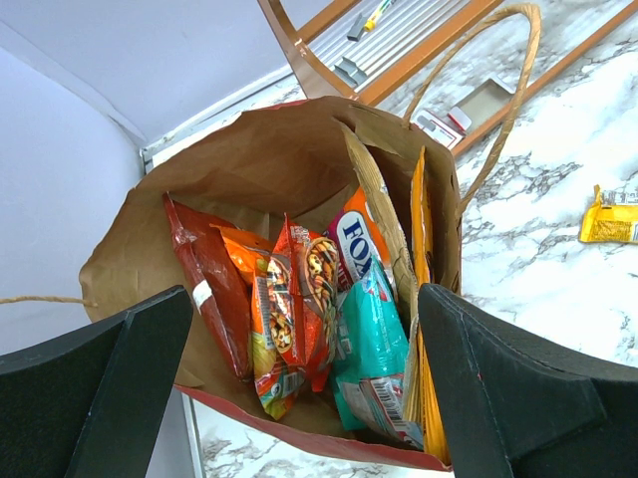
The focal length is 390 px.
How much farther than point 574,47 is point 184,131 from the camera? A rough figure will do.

My estimate is 179 millimetres.

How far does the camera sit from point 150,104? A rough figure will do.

I'd say 636 millimetres.

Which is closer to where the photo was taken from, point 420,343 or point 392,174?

Pretty sure it's point 420,343.

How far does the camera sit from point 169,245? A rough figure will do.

Around 381 millimetres.

